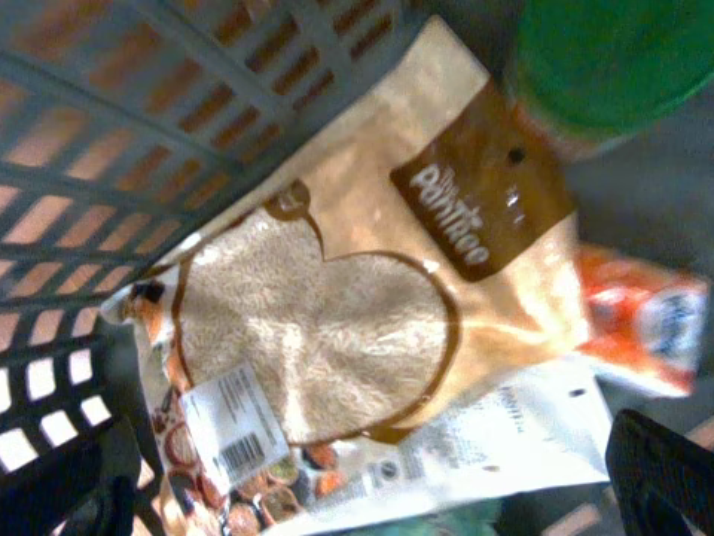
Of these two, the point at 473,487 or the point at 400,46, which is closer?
the point at 473,487

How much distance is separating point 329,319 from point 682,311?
0.504ft

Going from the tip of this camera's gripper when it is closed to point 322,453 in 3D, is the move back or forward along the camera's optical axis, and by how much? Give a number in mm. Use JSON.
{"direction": "forward", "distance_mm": 119}

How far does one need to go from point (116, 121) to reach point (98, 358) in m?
0.155

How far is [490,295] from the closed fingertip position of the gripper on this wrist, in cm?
12.4

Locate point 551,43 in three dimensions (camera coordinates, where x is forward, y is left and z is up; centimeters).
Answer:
(15.6, -6.4, 7.4)

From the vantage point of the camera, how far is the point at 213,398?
0.228 metres

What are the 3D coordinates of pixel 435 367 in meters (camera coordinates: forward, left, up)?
(0.207, -0.034, -0.043)

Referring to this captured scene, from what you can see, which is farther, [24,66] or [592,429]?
[592,429]

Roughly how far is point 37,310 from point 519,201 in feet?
0.735

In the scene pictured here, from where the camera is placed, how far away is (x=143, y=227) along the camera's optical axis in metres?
0.234

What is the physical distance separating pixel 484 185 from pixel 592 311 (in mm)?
72

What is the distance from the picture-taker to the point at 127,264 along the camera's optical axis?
252 millimetres

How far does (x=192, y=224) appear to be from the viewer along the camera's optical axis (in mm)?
261

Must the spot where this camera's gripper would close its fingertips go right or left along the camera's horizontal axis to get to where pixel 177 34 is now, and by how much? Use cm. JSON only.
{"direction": "left", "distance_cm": 6.0}

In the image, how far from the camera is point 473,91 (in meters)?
0.213

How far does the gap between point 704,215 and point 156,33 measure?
0.241 metres

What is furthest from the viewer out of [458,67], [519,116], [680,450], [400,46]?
[400,46]

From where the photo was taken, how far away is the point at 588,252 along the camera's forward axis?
0.210 metres

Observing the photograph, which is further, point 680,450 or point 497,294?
point 497,294

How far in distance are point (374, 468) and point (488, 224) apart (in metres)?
0.119

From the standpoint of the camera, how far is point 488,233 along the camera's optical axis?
0.207 meters

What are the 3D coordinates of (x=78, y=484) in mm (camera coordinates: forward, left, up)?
(78, 44, -35)

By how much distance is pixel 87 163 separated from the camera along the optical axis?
17.8 cm

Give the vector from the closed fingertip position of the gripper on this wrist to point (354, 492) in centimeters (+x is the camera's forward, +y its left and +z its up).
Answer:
(12.0, 0.4, -6.6)

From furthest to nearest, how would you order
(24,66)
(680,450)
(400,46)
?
(400,46) → (24,66) → (680,450)

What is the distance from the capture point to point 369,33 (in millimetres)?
221
